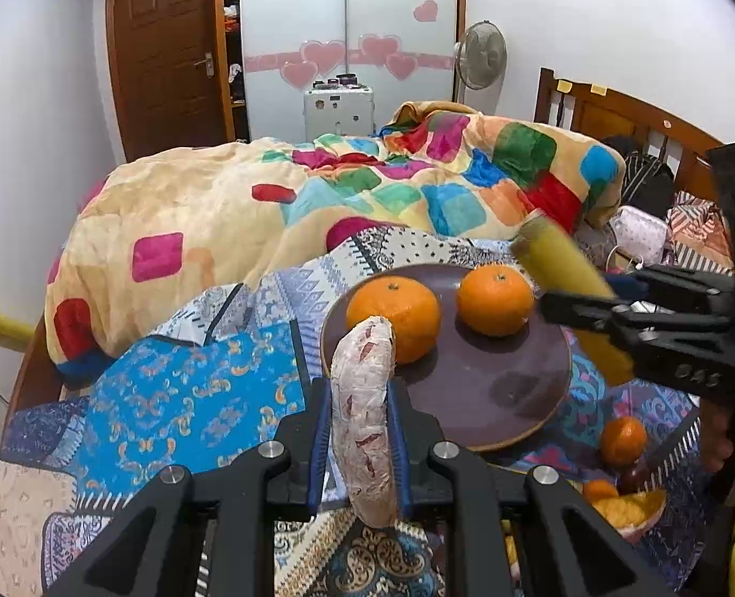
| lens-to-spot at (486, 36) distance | 123.4 cm |
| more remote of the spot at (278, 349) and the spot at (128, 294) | the spot at (128, 294) |
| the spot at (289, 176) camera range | 65.7 cm |
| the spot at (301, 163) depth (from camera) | 78.8 cm |
